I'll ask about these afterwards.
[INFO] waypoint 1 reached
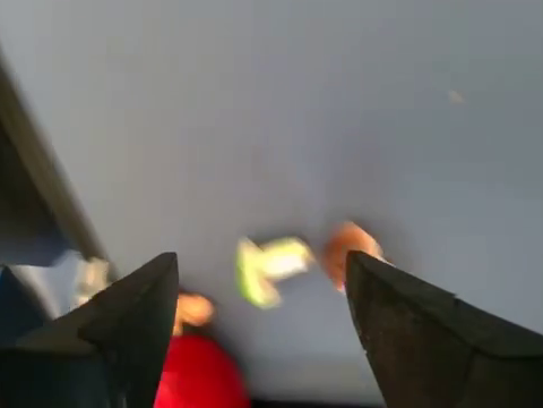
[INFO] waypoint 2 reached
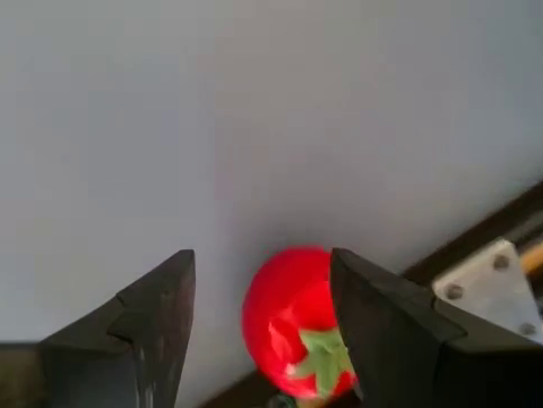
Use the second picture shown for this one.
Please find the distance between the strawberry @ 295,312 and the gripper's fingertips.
5.3 centimeters.
